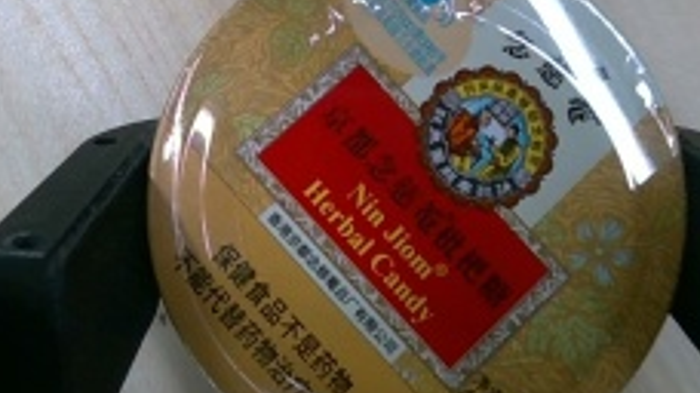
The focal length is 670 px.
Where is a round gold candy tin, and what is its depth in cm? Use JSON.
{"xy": [419, 176], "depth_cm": 8.9}
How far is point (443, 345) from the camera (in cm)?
8.8
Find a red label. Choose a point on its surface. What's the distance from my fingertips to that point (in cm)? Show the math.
Where the fingertips would meet: pixel (392, 149), depth: about 11.2 cm
Red label: pixel (434, 247), depth: about 8.9 cm
Forward = object depth - fingertip depth = 8.9 - 11.2 = -2.3 cm
Right of the fingertips: about 0.4 cm
Down from the fingertips: about 1.2 cm
Straight-line distance = sqrt(forward^2 + right^2 + down^2) = sqrt((-2.3)^2 + 0.4^2 + 1.2^2) = 2.6 cm
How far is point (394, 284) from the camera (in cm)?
8.8
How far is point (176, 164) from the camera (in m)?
0.075
